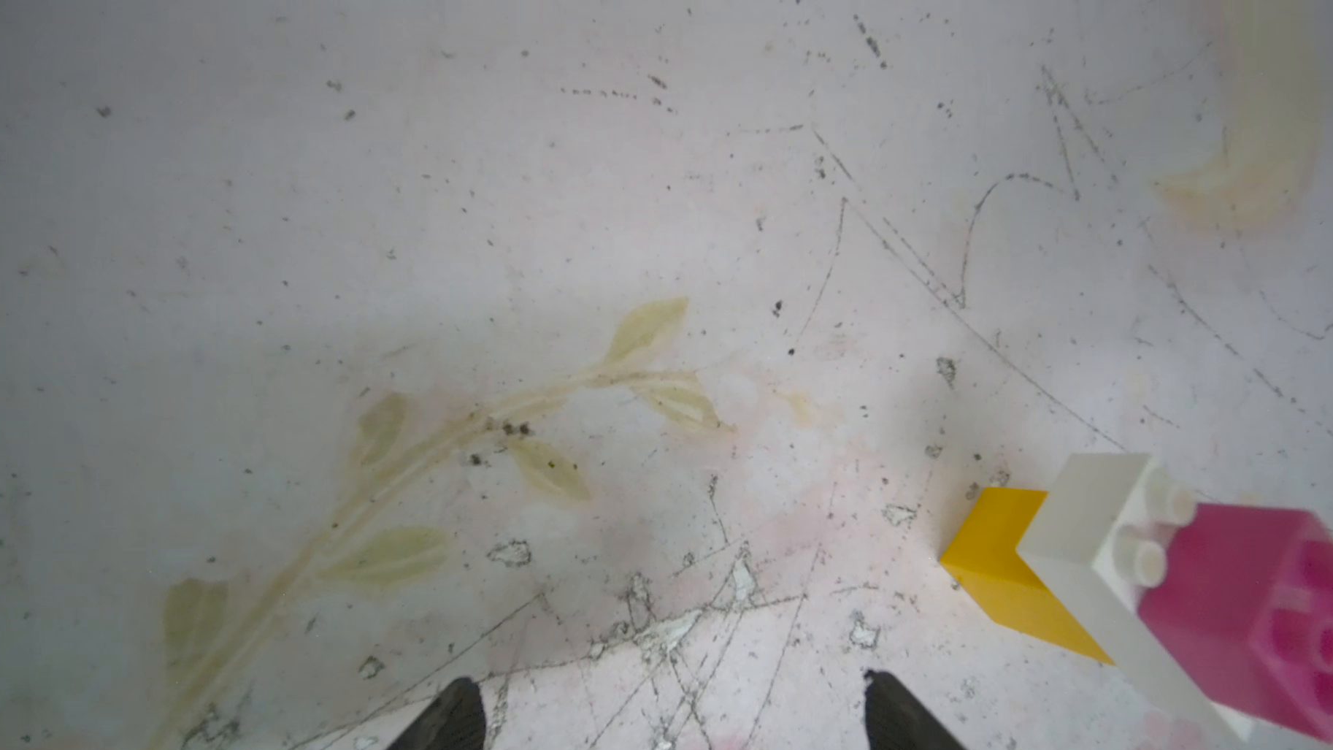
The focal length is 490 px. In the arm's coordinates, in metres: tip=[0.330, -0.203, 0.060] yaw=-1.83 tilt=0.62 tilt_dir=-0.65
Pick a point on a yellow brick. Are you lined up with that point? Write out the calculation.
Yellow brick: at (997, 586)
Where the gripper would land if it went straight down: (633, 635)
Offset right in the picture ≈ 0.108 m
Offset up in the picture ≈ 0.009 m
Picture right, in the arm's axes = (cos(yaw), sin(yaw)) = (cos(-1.83), sin(-1.83)) = (-0.256, -0.967)
Picture up, in the arm's axes = (-sin(yaw), cos(yaw)) = (0.967, -0.256)
Move = offset right × picture right + offset up × picture up = 0.108 × (-0.256, -0.967) + 0.009 × (0.967, -0.256) = (-0.019, -0.107) m
New position = tip + move = (0.330, -0.203) + (-0.019, -0.107) = (0.311, -0.310) m
Distance to move = √((-0.019)² + (-0.107)²) = 0.109 m
Lined up (within 0.02 m)? 0.109 ≥ 0.02, so no
